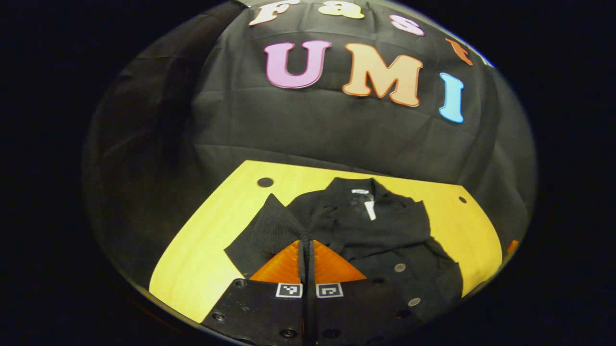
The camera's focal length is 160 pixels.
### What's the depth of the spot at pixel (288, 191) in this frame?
around 404 mm

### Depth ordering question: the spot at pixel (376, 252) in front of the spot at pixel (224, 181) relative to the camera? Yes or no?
yes

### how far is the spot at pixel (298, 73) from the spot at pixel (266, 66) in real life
around 168 mm

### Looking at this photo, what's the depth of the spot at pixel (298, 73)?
around 509 mm

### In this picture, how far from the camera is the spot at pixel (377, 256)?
around 230 mm

